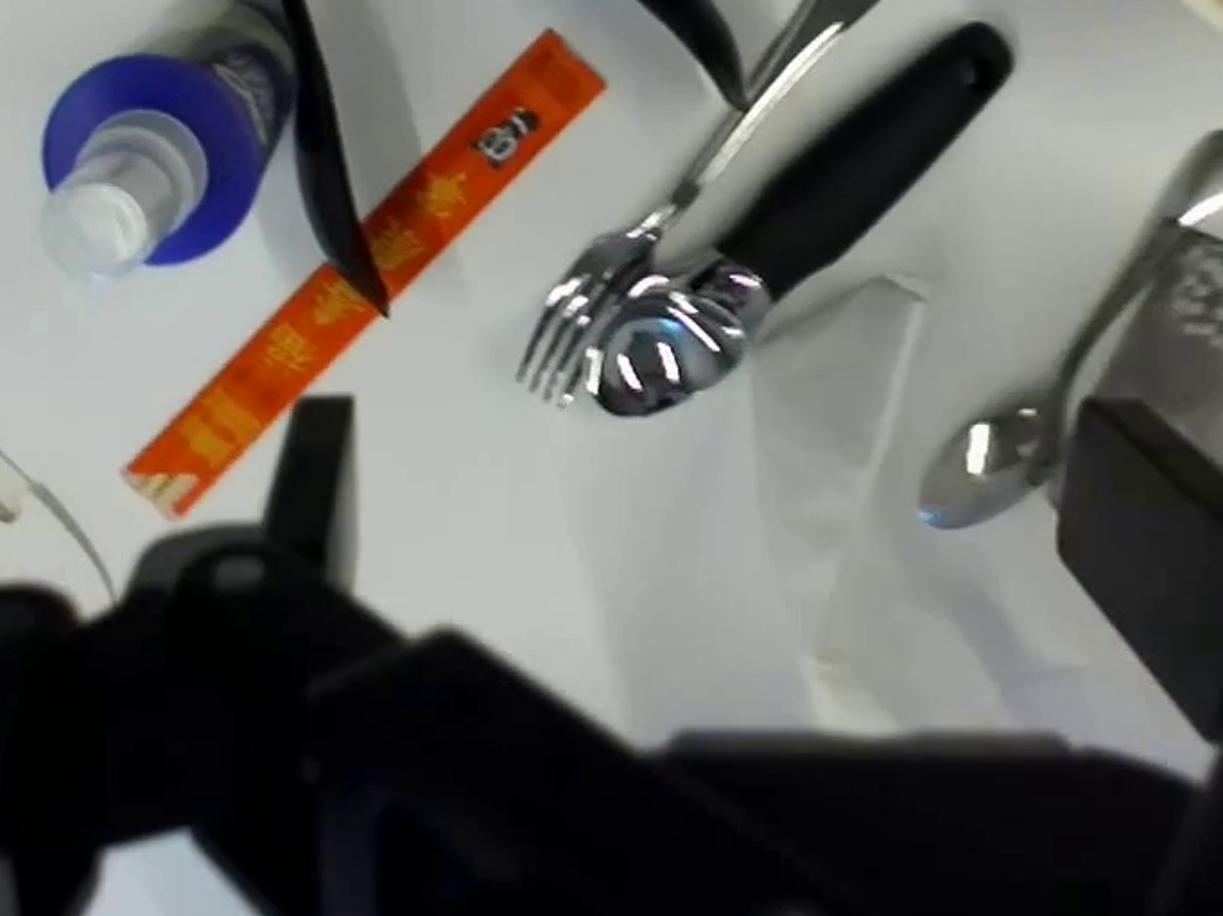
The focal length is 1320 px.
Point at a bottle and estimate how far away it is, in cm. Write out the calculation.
Pixel: (167, 117)
Edges: (105, 61), (231, 236)
Apparent span = sqrt((231 - 105)^2 + (236 - 61)^2) = 216 px
Physical span: about 5.0 cm
Distance = focal length * physical span / apparent span = 1320 * 5.0 / 216 = 30.6 cm
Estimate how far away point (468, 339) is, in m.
0.481
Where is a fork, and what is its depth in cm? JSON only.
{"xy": [558, 368], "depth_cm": 47.3}
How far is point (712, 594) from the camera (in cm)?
51.7
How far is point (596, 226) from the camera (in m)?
0.471
